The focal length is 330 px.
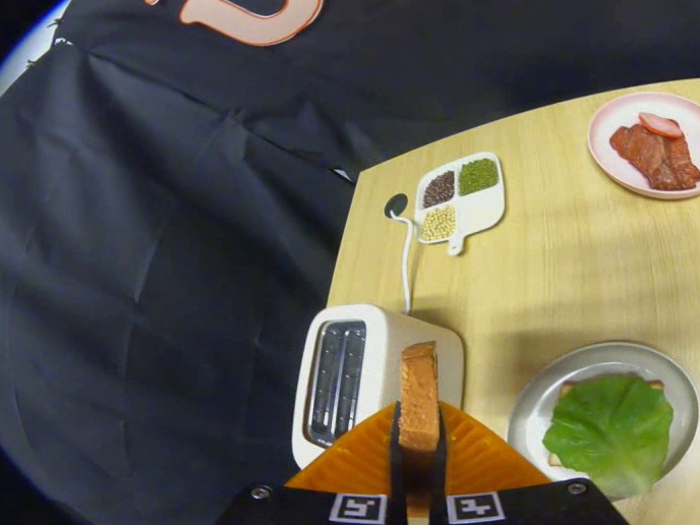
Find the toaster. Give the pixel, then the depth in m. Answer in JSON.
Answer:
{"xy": [359, 377], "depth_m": 0.281}

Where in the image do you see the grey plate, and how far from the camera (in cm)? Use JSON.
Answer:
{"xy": [664, 374], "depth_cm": 18.1}

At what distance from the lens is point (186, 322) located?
0.818 metres

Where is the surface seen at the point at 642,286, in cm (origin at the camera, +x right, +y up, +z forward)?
(29.4, -2.7, 24.3)

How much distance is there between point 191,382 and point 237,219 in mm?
544

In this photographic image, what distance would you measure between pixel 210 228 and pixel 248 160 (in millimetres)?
242

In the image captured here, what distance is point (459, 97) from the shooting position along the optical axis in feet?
1.930

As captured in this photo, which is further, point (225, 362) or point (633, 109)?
point (225, 362)

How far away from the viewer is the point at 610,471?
169 millimetres

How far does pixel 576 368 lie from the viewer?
0.257 meters

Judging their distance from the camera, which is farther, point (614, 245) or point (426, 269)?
point (426, 269)

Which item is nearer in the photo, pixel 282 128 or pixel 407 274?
pixel 407 274

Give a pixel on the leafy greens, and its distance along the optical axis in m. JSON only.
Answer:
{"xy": [611, 430], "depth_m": 0.189}

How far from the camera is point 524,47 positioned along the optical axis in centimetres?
38.5

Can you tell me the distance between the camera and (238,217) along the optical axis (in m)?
0.955

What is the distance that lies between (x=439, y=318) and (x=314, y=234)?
0.644 m

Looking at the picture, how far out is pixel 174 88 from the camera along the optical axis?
28.10 inches

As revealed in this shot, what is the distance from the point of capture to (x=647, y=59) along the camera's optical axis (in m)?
0.263

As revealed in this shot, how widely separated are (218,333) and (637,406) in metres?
0.914

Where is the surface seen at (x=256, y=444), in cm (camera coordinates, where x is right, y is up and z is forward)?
(-30.7, -59.9, 82.5)
